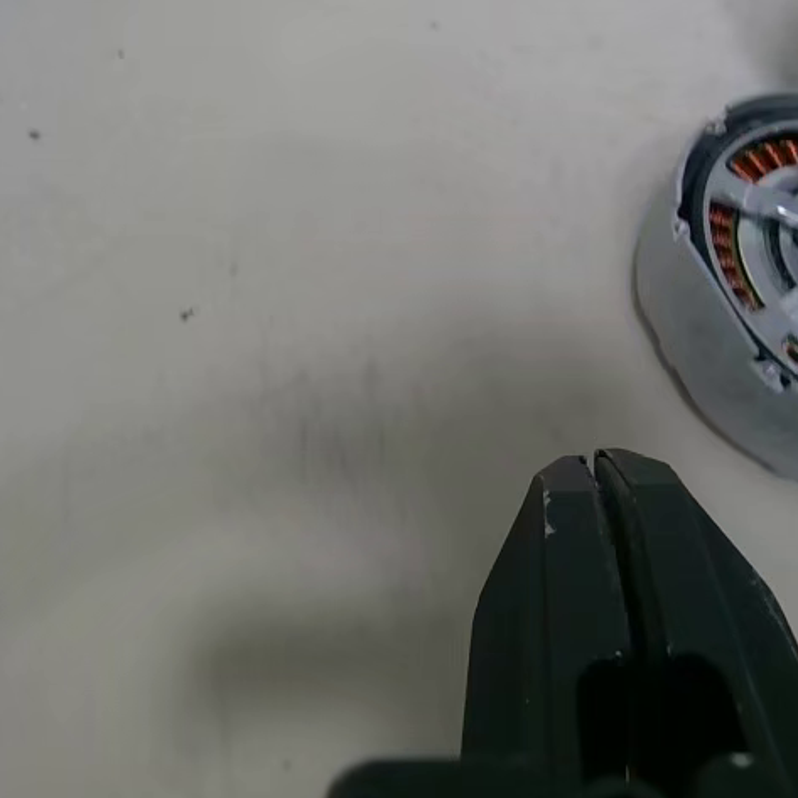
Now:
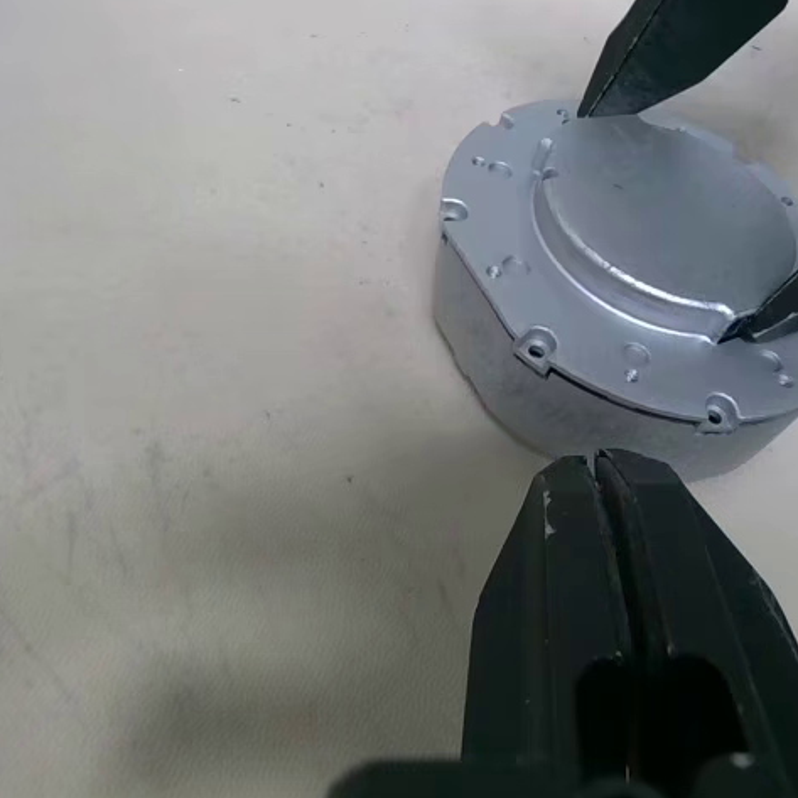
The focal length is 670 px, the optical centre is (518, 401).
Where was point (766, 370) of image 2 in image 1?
moved
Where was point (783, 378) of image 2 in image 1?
moved
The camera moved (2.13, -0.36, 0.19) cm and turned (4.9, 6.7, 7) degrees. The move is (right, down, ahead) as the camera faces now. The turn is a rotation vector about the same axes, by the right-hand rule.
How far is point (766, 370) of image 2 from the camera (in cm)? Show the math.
Match in image 1: it moved, so can't triangulate
Estimated depth ≈ 12.3 cm
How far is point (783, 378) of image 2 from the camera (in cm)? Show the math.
Match in image 1: it moved, so can't triangulate
Estimated depth ≈ 12.4 cm
